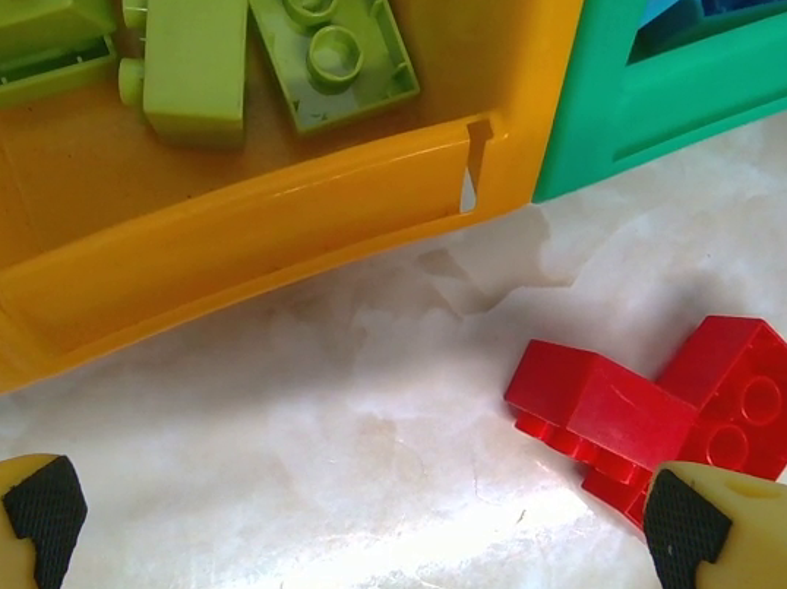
Q1. If the red lego seen at x=735, y=404 were pushed a little toward the right edge of the frame, would it get farther from the centre?
A1. Yes

Q2. Suppose another picture is butted against this photo's right edge. Is the light green lego seen at x=192, y=6 nearer that shared border than the opposite edge?
A2. No

Q3. Would the red lego seen at x=735, y=404 have to move leftward in the image to sit directly above or below the light green lego seen at x=192, y=6?
A3. Yes

Q4. If the photo were rotated 90 degrees clockwise, which would be further right: the light green lego seen at x=192, y=6 or the red lego seen at x=735, y=404?
A4. The light green lego

Q5. Relative to the orange bin seen at x=29, y=230, is steering to the left a move away from or toward it?
A5. Toward

